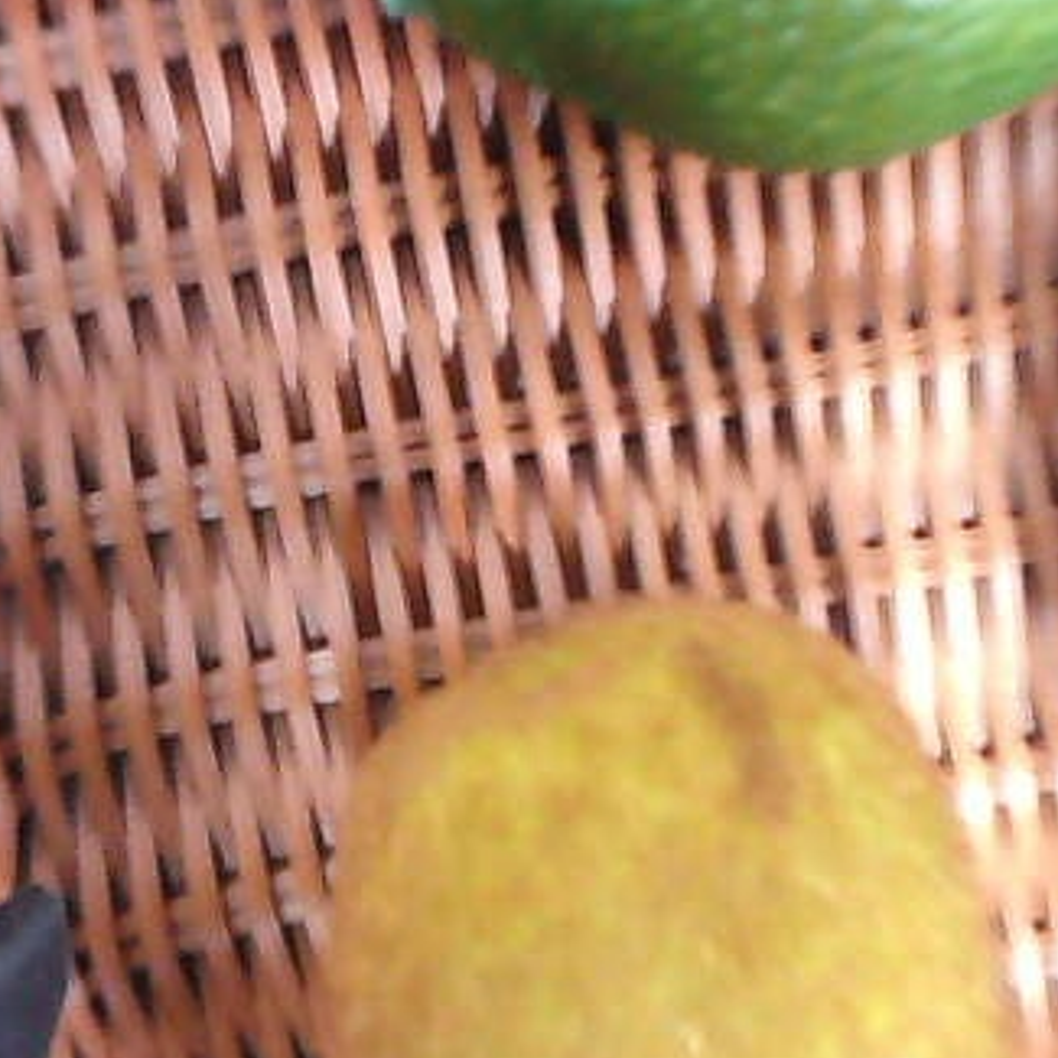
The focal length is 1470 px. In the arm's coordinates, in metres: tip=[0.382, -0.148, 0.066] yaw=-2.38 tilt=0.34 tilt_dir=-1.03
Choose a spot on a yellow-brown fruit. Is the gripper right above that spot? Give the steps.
Yellow-brown fruit: pixel (678, 991)
Going straight down, the gripper lands at: (632, 920)
Gap right in the picture ≈ 0.002 m
Gap up in the picture ≈ -0.001 m
Picture right, in the arm's axes = (cos(yaw), sin(yaw)) = (cos(-2.38), sin(-2.38)) = (-0.724, -0.690)
Picture up, in the arm's axes = (-sin(yaw), cos(yaw)) = (0.690, -0.724)
Move = gap right × picture right + gap up × picture up = 0.002 × (-0.724, -0.690) + (-0.001) × (0.690, -0.724) = (-0.002, -0.001) m
Goal = tip + move = (0.382, -0.148) + (-0.002, -0.001) = (0.380, -0.149) m
Length of the move = √((-0.002)² + (-0.001)²) = 0.002 m
Lined up (within 0.02 m)? 0.002 < 0.02, so yes
